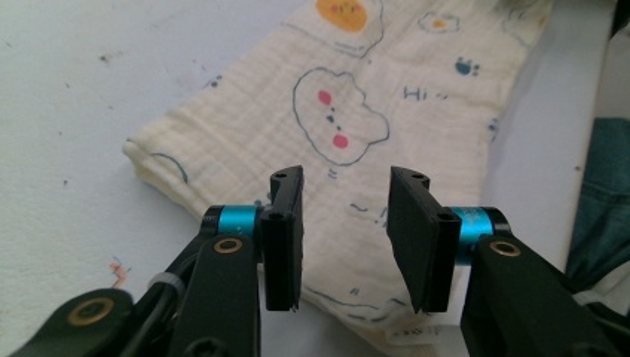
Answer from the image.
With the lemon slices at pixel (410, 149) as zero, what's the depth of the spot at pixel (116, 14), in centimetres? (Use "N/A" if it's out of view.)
N/A
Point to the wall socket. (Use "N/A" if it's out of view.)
N/A
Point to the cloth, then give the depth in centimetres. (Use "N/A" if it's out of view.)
(349, 110), 18.1 centimeters
